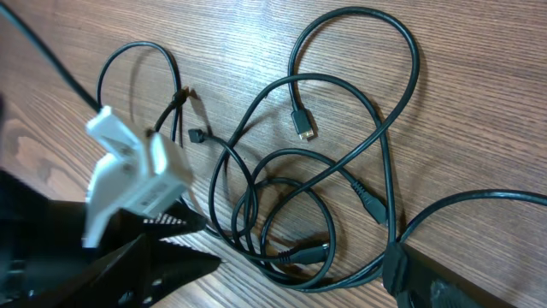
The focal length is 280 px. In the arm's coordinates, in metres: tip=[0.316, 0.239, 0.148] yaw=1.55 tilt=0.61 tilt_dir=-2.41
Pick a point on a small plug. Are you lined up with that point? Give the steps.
Small plug: pixel (301, 118)
Where the gripper would land if lowered vertically: (351, 195)
Error right in the picture ≈ -0.042 m
Error up in the picture ≈ 0.067 m
Picture right, in the arm's axes = (cos(yaw), sin(yaw)) = (cos(1.55), sin(1.55)) = (0.021, 1.000)
Picture up, in the arm's axes = (-sin(yaw), cos(yaw)) = (-1.000, 0.021)
Move = error right * picture right + error up * picture up = -0.042 * (0.021, 1.000) + 0.067 * (-1.000, 0.021) = (-0.068, -0.041) m
New position = tip + move = (0.316, 0.239) + (-0.068, -0.041) = (0.248, 0.198) m
Length of the move = sqrt((-0.068)^2 + (-0.041)^2) = 0.079 m
Lined up (within 0.02 m)? 0.079 >= 0.02, so no
